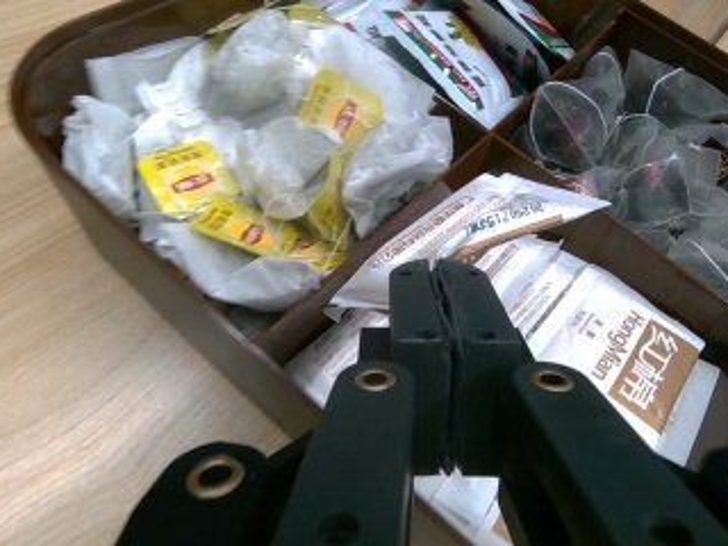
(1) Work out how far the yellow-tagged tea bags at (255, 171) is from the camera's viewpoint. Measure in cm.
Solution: around 16.4 cm
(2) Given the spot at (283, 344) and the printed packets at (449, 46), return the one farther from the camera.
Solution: the printed packets at (449, 46)
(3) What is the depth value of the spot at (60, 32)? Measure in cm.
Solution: around 17.1 cm
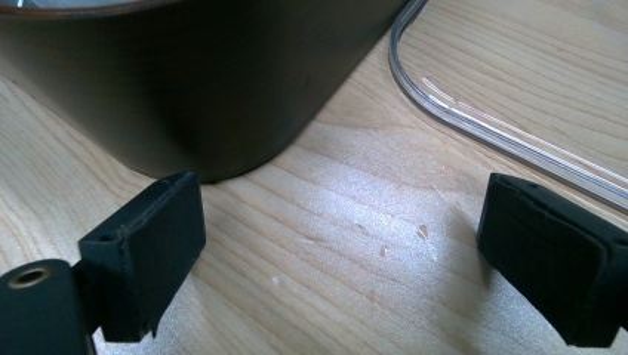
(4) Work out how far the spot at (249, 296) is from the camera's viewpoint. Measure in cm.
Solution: around 9.2 cm
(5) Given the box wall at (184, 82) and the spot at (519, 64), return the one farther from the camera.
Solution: the spot at (519, 64)
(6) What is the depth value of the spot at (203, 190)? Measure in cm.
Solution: around 10.7 cm
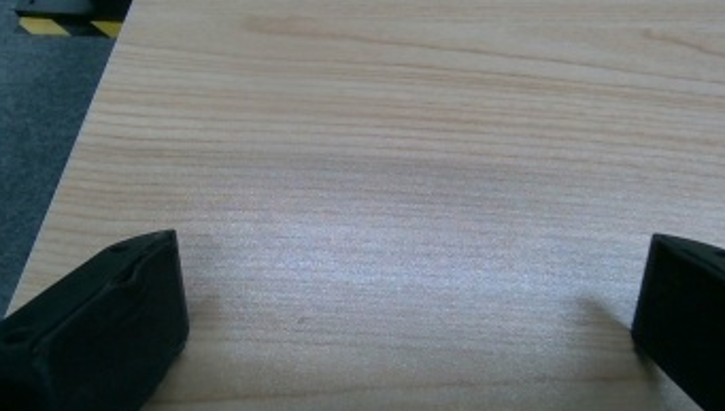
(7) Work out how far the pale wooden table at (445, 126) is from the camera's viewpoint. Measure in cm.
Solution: around 11.8 cm
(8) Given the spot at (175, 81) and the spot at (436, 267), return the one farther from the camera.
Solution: the spot at (175, 81)
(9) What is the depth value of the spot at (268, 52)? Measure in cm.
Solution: around 13.1 cm
